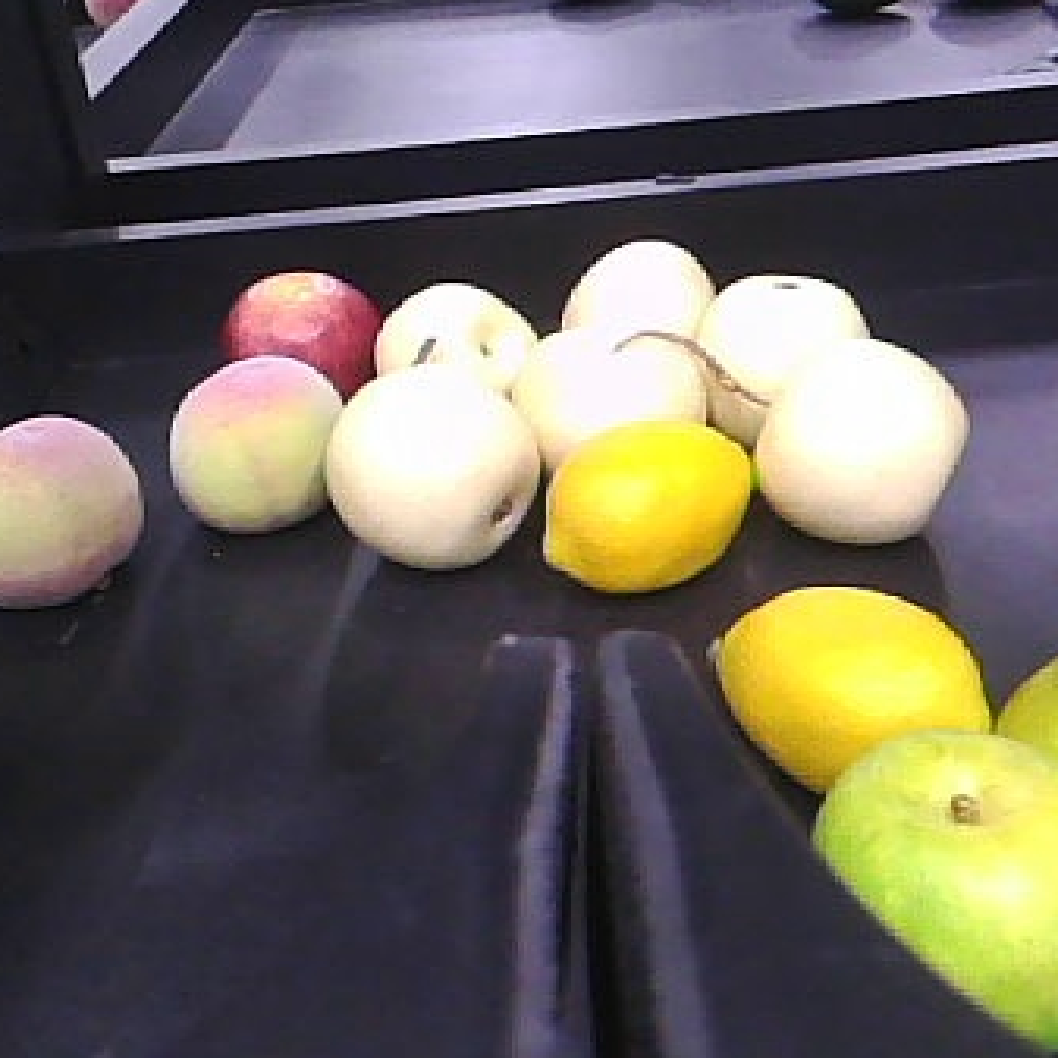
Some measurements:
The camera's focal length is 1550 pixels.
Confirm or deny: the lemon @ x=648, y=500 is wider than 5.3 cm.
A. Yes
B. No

A.

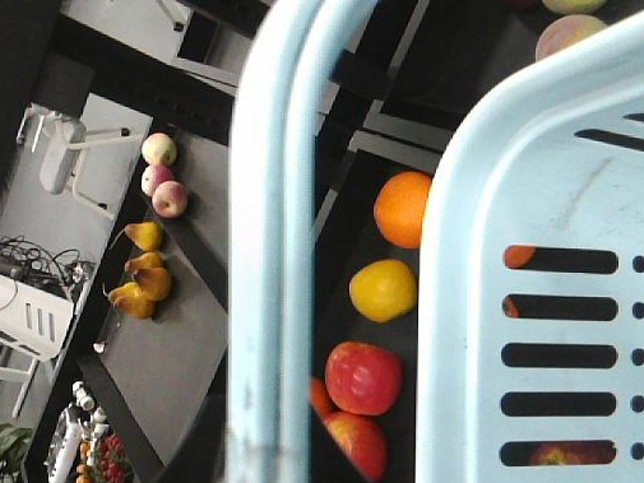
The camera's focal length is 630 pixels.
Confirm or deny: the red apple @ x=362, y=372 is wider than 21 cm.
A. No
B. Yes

A.

